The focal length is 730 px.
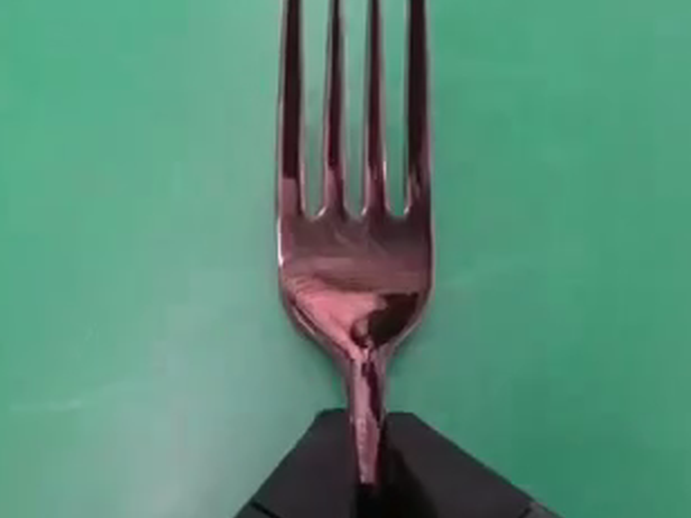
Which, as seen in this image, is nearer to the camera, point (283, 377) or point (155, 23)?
point (283, 377)

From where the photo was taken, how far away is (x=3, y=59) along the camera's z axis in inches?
5.14

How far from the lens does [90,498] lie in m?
0.102

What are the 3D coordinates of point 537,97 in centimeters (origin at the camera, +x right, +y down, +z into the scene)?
(3.4, -2.9, 13.6)

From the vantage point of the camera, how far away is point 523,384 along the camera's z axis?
0.115 m

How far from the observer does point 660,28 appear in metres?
0.145

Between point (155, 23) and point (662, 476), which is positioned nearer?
point (662, 476)

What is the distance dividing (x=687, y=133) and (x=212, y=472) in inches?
4.02

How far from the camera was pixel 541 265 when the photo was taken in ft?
0.404

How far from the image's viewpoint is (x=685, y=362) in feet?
0.390

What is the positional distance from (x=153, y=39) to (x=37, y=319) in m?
0.056

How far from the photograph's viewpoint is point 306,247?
0.385ft

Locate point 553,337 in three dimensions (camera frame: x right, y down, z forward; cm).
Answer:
(3.3, 1.3, 11.8)

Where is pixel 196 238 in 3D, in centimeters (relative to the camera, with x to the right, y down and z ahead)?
(-2.5, -0.3, 12.0)

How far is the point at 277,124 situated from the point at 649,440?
8.0cm

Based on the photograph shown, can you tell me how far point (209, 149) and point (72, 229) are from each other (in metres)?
0.027

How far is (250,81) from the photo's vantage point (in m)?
0.133

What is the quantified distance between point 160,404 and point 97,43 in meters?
0.069

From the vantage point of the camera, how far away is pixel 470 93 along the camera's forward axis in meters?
0.136
